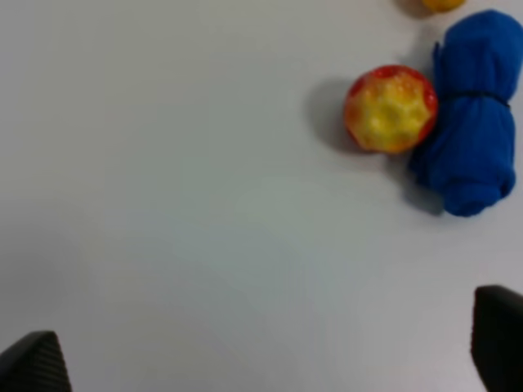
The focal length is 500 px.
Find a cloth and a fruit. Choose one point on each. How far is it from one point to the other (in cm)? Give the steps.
Cloth: pixel (473, 146), depth: about 36.5 cm
Fruit: pixel (390, 109), depth: about 35.8 cm
Offset in the image plane: about 6.7 cm
Depth offset = 36.5 - 35.8 = 0.7 cm
Distance = sqrt(offset in the image plane^2 + depth offset^2) = sqrt(6.7^2 + 0.7^2) = 6.7 cm
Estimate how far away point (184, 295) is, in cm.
36.8
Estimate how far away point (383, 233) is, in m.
0.397
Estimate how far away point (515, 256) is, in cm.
40.3
